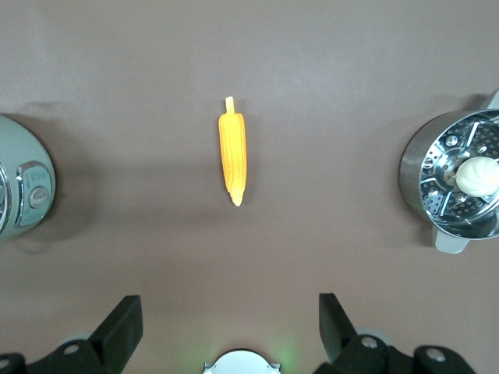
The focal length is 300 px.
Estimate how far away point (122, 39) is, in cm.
55.6
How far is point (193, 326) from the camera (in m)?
0.695
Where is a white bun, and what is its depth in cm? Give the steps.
Location: (477, 175)
Opposite edges: (476, 157), (476, 196)
Size in pixels = 196 - 157 = 39 px
True size ≈ 7.7 cm
Depth = focal length × true size / size in pixels = 300 × 7.7 / 39 = 59.2 cm
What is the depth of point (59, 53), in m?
0.564
